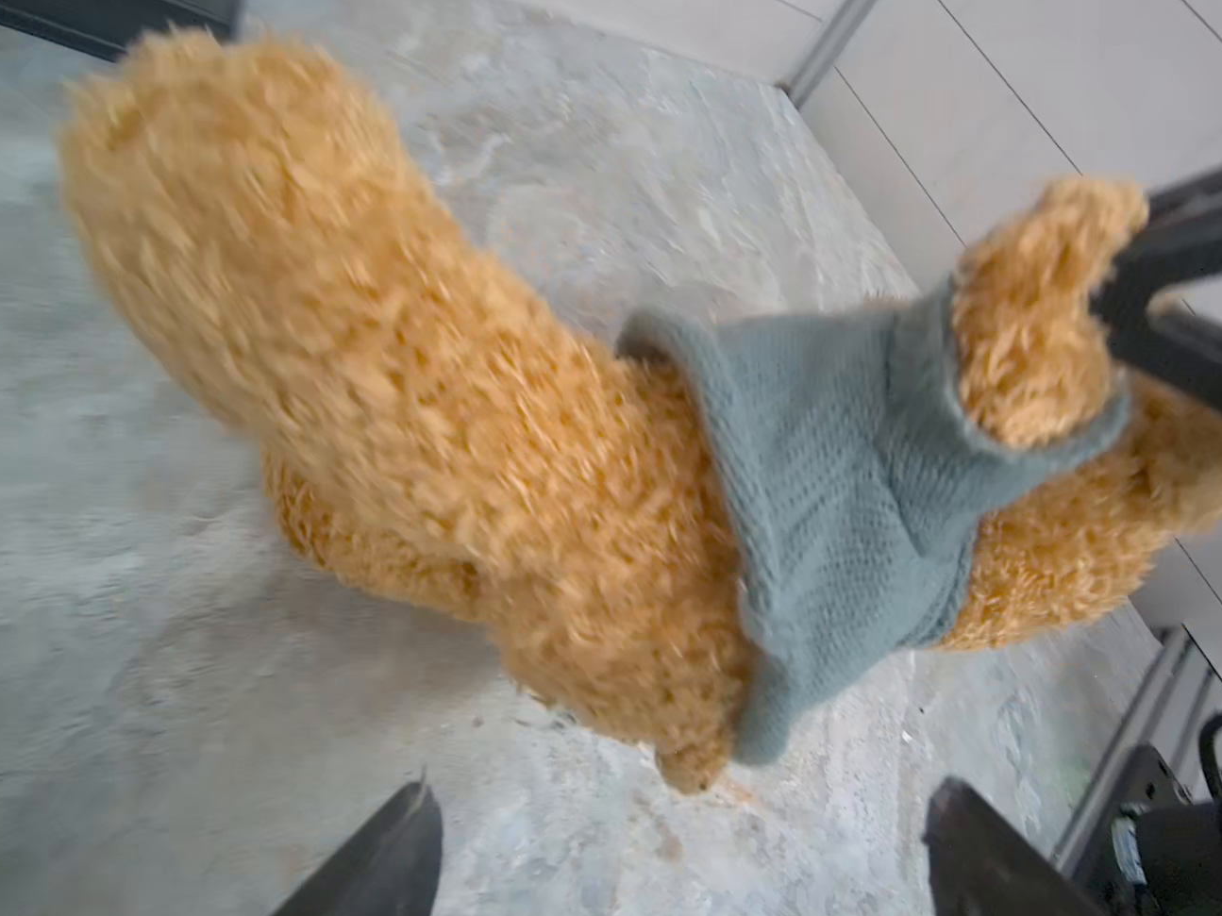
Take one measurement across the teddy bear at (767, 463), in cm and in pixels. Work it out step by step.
Physical span ≈ 22.7 cm
Edges: (158, 359), (1178, 534)
Apparent span = √((1178 - 158)² + (534 - 359)²) = 1035 px
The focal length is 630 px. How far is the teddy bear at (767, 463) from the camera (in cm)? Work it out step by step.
Distance from the camera = focal length × physical span / apparent span = 630 × 22.7 / 1035 = 13.8 cm
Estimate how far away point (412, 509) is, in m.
0.124
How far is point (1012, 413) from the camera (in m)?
0.117
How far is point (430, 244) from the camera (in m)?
0.118
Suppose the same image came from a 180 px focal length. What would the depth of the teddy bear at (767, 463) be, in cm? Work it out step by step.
Distance from the camera = focal length × physical span / apparent span = 180 × 22.7 / 1035 = 3.9 cm
